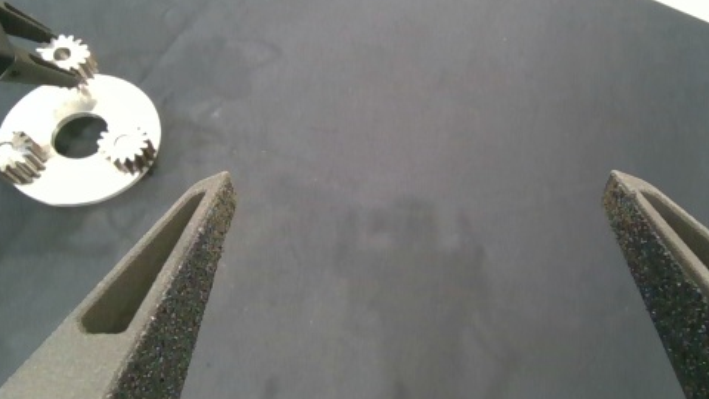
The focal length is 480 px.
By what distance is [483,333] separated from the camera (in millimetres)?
422

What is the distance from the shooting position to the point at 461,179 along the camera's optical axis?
0.485 meters

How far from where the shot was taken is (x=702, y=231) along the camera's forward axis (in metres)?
0.095

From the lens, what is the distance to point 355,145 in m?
0.490

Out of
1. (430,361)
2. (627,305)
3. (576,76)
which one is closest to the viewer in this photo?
(430,361)

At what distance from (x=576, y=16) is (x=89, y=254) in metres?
0.609

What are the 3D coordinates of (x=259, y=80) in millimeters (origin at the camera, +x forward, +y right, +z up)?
(513, -100, 125)

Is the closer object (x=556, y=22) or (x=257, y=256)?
(x=257, y=256)

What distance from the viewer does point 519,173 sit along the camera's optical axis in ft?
1.622

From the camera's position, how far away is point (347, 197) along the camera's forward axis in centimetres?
46.5

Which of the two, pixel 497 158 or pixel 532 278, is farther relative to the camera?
pixel 497 158

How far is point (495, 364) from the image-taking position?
412 millimetres

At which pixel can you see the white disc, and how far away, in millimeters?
[73, 141], 464 millimeters

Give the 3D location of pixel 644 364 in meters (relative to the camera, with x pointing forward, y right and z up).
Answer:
(0.423, 0.266, -0.151)

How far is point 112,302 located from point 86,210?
15.84 inches

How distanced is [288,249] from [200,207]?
1.093 feet

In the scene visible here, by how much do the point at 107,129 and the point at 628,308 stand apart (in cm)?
53.0

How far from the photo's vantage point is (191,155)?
0.469 meters
